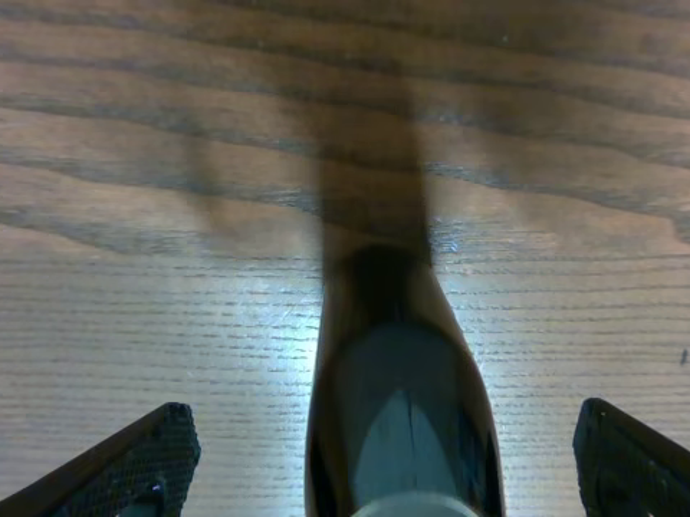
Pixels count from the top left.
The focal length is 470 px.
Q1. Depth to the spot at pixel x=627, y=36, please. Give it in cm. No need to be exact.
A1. 12 cm

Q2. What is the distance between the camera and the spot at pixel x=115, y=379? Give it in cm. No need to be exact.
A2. 15 cm

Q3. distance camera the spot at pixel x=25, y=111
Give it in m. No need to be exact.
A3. 0.13 m

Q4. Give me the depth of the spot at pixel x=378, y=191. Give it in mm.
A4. 131 mm

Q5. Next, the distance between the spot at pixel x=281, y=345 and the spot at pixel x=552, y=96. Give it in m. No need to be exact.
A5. 0.11 m

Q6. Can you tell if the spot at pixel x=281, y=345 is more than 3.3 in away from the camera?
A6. yes

